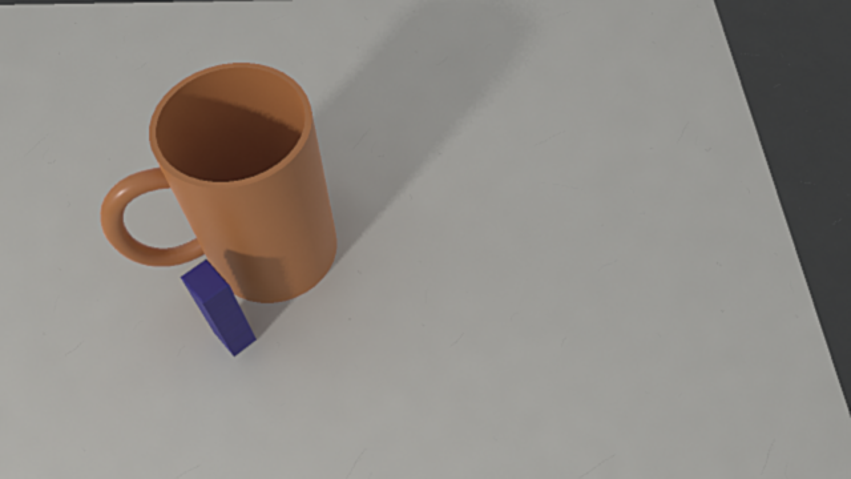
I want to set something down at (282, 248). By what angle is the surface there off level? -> About 90°
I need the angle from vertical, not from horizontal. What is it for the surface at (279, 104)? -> About 0°
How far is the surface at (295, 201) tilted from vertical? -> About 0°
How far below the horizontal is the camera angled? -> About 59°
